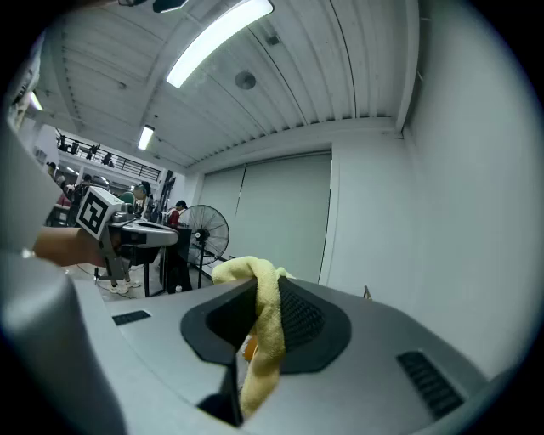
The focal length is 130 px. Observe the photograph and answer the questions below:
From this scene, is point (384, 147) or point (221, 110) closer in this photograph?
point (384, 147)

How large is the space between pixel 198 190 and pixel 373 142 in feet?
14.319

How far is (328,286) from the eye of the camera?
133.6cm

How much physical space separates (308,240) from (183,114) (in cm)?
302.4

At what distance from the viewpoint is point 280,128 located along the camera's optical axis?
2.000 m

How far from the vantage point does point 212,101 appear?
147.0cm

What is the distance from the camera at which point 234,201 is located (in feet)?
9.022

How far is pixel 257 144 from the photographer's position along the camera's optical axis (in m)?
2.335

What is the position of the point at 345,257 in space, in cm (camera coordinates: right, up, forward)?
(83.3, -47.9, 131.0)

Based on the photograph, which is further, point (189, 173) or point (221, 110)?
point (189, 173)

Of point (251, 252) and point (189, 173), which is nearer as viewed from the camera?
point (251, 252)

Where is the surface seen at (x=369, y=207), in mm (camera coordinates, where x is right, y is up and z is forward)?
(1102, 83, 1257)

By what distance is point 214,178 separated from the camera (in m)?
3.434

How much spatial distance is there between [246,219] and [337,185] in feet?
5.570

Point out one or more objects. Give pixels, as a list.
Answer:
- cloth [263,332]

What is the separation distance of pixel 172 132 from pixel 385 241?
4166 millimetres

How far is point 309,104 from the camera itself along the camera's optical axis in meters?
1.394

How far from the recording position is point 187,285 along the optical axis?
1677 mm
